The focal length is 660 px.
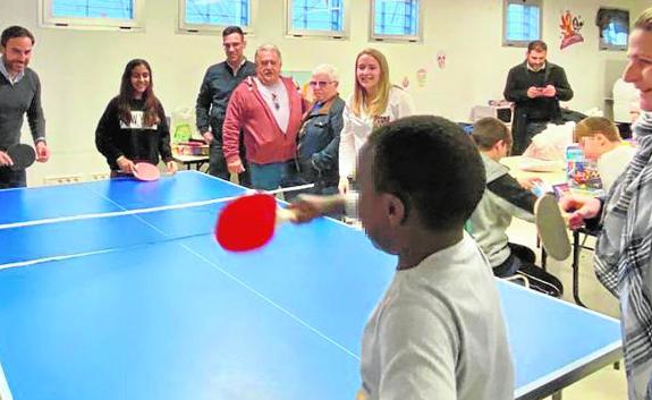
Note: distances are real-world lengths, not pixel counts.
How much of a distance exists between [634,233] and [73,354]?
129 cm

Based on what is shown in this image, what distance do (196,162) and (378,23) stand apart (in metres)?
3.08

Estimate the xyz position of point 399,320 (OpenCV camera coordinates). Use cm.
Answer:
(9, 15, 82)

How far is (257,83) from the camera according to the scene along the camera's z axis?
418 centimetres

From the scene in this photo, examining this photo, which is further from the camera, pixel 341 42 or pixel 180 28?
pixel 341 42

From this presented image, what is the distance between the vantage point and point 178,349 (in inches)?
62.9

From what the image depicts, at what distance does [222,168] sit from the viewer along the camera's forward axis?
4716mm

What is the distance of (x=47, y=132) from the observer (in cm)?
547

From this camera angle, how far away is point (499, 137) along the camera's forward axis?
2.93 meters

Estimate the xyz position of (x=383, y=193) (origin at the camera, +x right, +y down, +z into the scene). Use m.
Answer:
(0.08, -0.01, 0.87)

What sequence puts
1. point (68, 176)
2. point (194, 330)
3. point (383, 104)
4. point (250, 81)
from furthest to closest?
1. point (68, 176)
2. point (250, 81)
3. point (383, 104)
4. point (194, 330)

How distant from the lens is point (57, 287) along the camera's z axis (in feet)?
6.76

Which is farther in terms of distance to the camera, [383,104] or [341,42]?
[341,42]

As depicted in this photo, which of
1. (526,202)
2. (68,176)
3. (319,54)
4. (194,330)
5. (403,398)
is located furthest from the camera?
(319,54)

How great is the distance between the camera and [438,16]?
8.04 metres

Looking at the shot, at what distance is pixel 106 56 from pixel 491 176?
3918 millimetres

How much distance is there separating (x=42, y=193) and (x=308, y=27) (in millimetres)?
3996

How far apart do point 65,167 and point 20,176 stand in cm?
156

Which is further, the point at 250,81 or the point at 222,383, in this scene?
the point at 250,81

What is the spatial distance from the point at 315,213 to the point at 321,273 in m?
1.16

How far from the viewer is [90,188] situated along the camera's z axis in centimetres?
364

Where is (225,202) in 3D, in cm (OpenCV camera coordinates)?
(-51, 1, 330)

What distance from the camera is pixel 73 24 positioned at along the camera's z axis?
5.43 m
